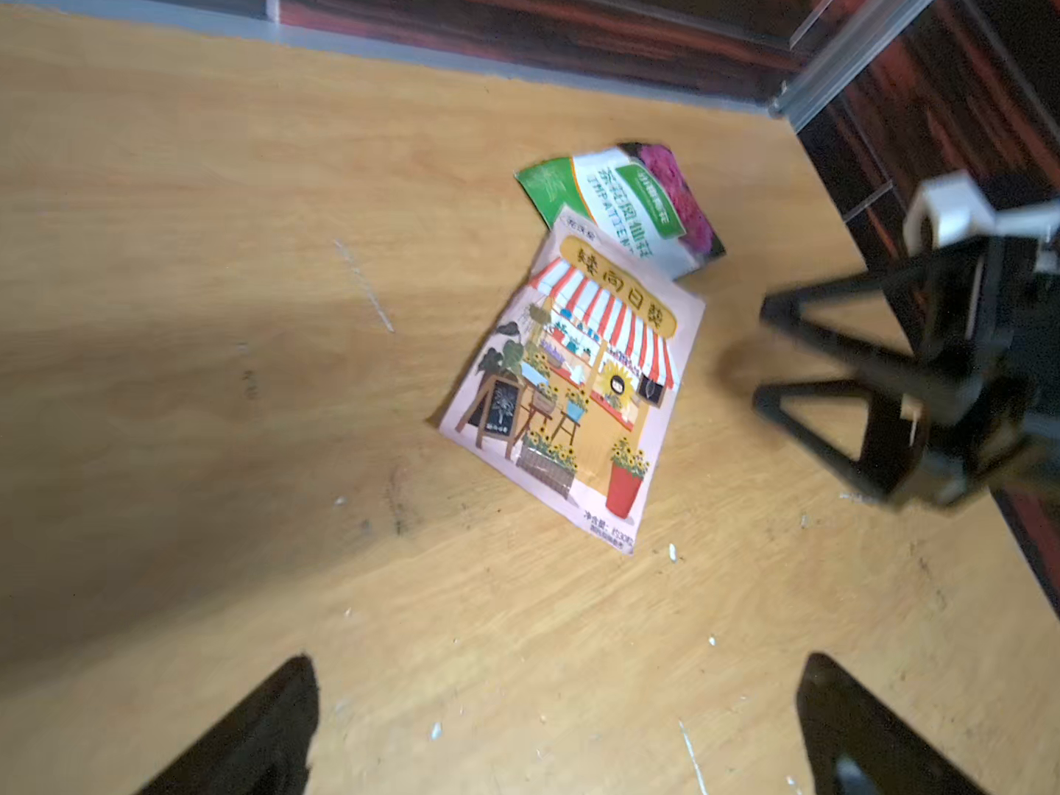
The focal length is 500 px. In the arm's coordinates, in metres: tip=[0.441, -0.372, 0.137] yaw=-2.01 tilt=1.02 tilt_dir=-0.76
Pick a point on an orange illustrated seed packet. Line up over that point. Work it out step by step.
Orange illustrated seed packet: at (577, 391)
Spot straight below the gripper: (404, 674)
Offset right in the picture: about 0.077 m
Offset up in the picture: about 0.129 m
Picture right, in the arm's axes = (cos(yaw), sin(yaw)) = (cos(-2.01), sin(-2.01)) = (-0.425, -0.905)
Picture up, in the arm's axes = (-sin(yaw), cos(yaw)) = (0.905, -0.425)
Move = offset right * picture right + offset up * picture up = 0.077 * (-0.425, -0.905) + 0.129 * (0.905, -0.425) = (0.084, -0.125) m
Goal = tip + move = (0.441, -0.372) + (0.084, -0.125) = (0.525, -0.497) m
Length of the move = sqrt(0.084^2 + (-0.125)^2) = 0.151 m
Lined up to begin with (within 0.02 m)? 0.151 >= 0.02, so no
